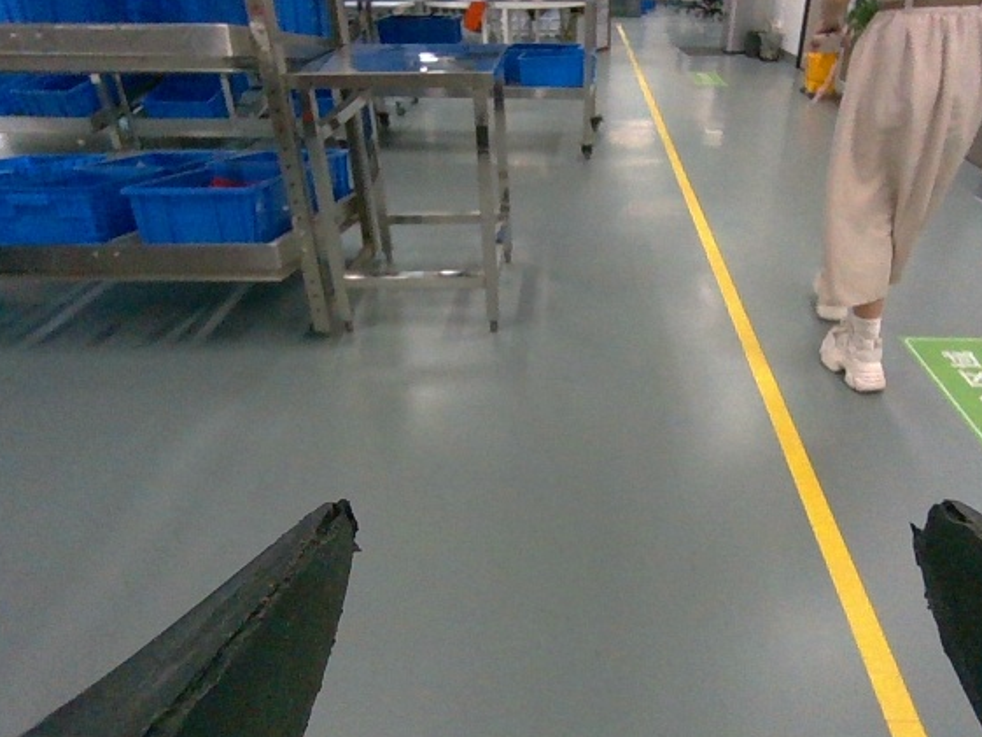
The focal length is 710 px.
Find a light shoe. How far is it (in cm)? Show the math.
Location: (848, 352)
Edges: (823, 341), (882, 370)
Size in the image = √((882 − 823)² + (370 − 341)²) = 66 px
Actual size ≈ 19.2 cm
Depth = focal length × actual size ÷ size in the image = 710 × 19.2 ÷ 66 = 206.5 cm
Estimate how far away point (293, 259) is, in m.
2.018
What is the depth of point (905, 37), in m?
1.525
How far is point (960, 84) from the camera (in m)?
1.538
